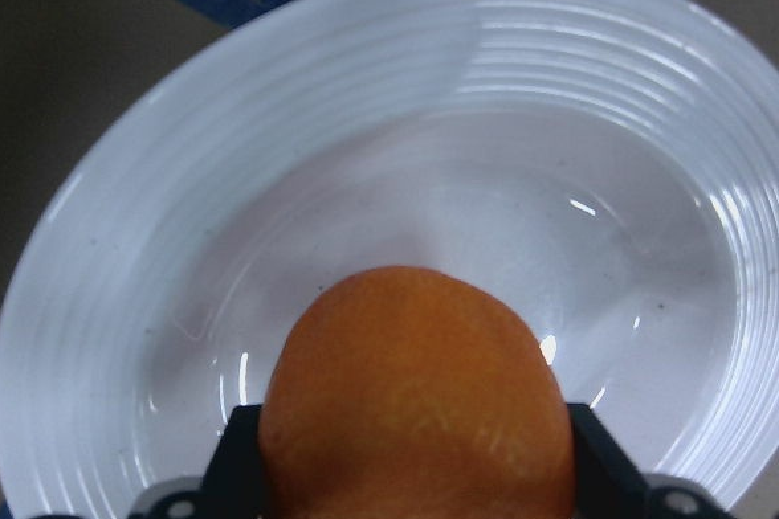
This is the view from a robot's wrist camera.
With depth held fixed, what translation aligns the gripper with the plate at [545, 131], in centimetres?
Move the gripper 3.3 cm to the right and 7.8 cm up.
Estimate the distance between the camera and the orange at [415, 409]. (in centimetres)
About 12.0 cm.
